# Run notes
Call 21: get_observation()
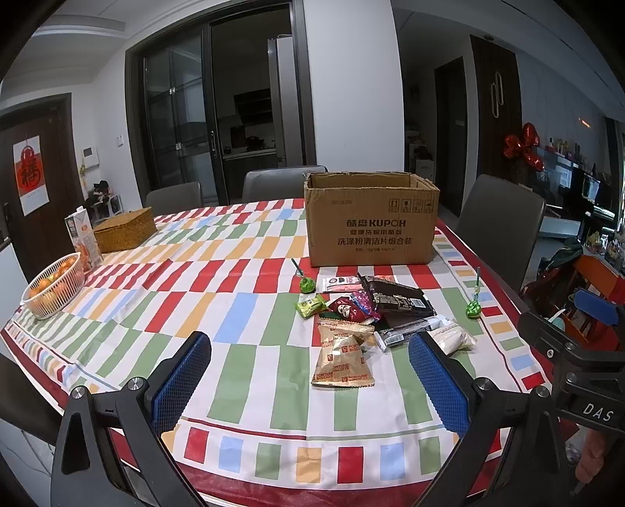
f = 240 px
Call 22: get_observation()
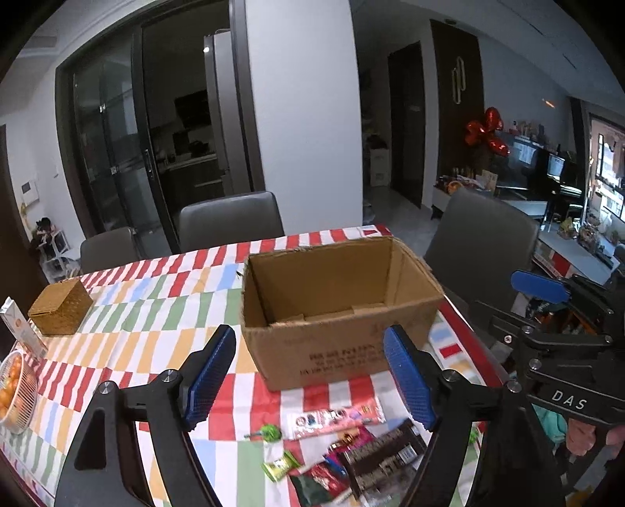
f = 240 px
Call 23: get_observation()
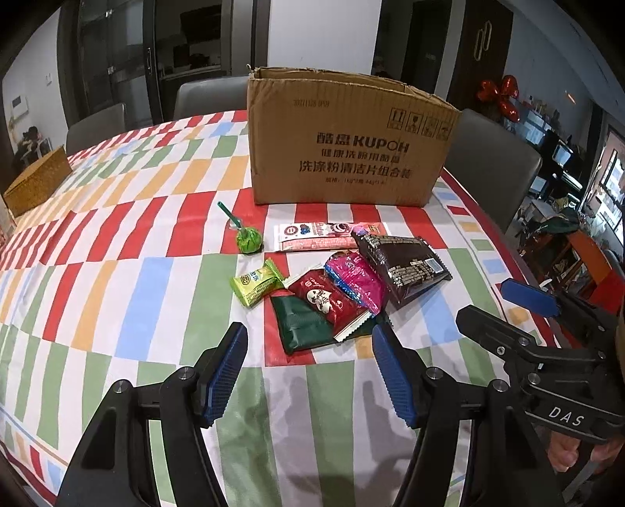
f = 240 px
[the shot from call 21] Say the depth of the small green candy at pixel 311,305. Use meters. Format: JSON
{"estimate_m": 0.337}
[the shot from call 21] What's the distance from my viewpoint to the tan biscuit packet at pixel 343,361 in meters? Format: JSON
{"estimate_m": 0.236}
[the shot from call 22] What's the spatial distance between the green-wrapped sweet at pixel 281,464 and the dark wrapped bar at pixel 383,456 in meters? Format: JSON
{"estimate_m": 0.119}
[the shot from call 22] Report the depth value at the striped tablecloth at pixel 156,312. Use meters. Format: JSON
{"estimate_m": 0.470}
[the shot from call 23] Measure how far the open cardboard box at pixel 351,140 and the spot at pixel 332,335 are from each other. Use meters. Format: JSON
{"estimate_m": 0.186}
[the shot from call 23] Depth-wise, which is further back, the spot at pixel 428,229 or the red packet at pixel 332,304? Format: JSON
{"estimate": "spot at pixel 428,229"}
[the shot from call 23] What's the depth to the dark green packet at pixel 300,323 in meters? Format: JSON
{"estimate_m": 0.174}
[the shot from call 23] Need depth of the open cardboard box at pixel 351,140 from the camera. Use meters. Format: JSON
{"estimate_m": 0.218}
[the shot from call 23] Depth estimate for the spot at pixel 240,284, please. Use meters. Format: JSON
{"estimate_m": 0.194}
